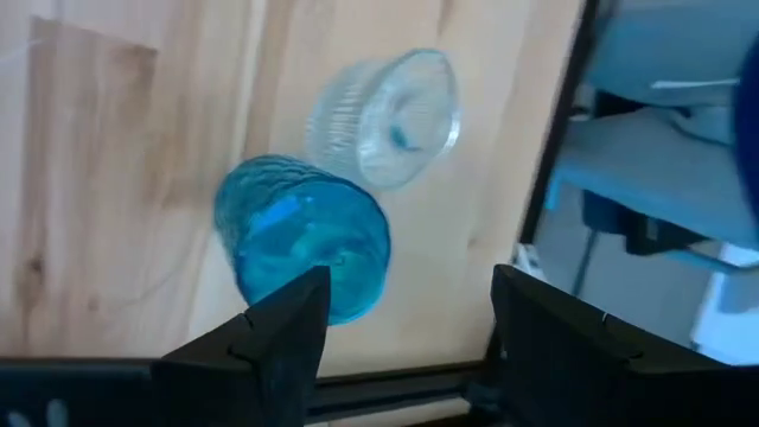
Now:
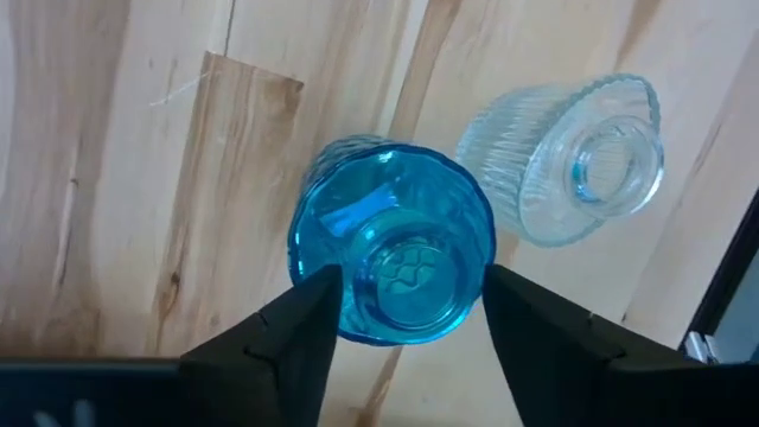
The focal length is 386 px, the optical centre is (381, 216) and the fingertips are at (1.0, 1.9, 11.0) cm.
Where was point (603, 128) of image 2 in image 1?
[411, 92]
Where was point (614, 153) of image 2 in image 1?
[423, 112]
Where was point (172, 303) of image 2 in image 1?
[36, 292]
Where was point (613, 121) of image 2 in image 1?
[418, 87]
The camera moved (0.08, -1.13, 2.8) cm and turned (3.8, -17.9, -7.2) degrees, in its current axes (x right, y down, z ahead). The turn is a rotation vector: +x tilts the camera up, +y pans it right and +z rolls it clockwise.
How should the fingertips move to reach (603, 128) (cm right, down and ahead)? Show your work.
Match in image 1: (411, 92)
Lens distortion: too large to triangulate
Depth ≈ 12.5 cm
Right of the camera = (x - centre x) × depth / focal length = (603 - 381) × 12.5 / 386 = 7.2 cm
Down from the camera = (y - centre y) × depth / focal length = (128 - 216) × 12.5 / 386 = -2.8 cm
Offset = (right, down, depth) - fingertips = (7.2, -2.8, 12.5) - (1.0, 1.9, 11.0) = (6.2, -4.7, 1.5) cm
Between the fingers? no
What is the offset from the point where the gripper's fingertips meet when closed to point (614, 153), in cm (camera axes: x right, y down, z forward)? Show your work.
Match in image 1: (423, 112)
Lens distortion: too large to triangulate
Depth ≈ 12.4 cm
Right of the camera = (x - centre x) × depth / focal length = (614 - 381) × 12.4 / 386 = 7.5 cm
Down from the camera = (y - centre y) × depth / focal length = (153 - 216) × 12.4 / 386 = -2.0 cm
Offset = (right, down, depth) - fingertips = (7.5, -2.0, 12.4) - (1.0, 1.9, 11.0) = (6.5, -3.9, 1.4) cm
Between the fingers? no
